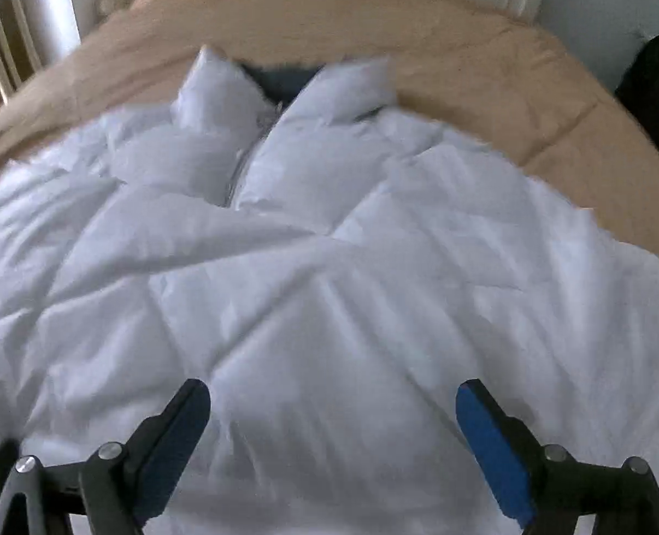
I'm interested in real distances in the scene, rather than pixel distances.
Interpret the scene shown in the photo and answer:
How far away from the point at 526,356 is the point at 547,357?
1.3 cm

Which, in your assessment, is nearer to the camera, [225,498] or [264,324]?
[225,498]

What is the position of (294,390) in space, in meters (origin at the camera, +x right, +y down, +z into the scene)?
(-0.015, 0.052, 0.136)

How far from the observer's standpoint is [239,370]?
141 mm

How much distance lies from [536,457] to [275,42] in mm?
547

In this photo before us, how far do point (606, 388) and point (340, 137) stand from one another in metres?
0.230

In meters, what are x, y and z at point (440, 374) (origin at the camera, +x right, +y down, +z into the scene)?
(0.049, 0.046, 0.136)

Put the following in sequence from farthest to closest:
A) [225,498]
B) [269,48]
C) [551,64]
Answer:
[551,64] → [269,48] → [225,498]

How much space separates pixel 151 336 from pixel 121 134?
0.684ft

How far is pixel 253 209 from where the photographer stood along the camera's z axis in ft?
0.632

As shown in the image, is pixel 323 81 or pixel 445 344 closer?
pixel 445 344

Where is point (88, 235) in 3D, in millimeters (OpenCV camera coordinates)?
(-164, -25, 186)

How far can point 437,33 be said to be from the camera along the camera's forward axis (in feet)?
1.792

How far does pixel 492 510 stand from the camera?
100mm

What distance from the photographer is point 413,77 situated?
0.365 metres

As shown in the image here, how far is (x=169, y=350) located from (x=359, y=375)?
3.66 inches

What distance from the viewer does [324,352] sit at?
14.4 cm

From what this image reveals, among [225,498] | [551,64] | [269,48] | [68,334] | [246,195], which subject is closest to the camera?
[225,498]

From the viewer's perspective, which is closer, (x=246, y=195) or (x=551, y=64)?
(x=246, y=195)

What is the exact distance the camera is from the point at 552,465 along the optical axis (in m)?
0.056

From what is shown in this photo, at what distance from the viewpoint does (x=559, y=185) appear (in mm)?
260

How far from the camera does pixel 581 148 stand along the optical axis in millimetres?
318

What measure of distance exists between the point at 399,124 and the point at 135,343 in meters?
0.236
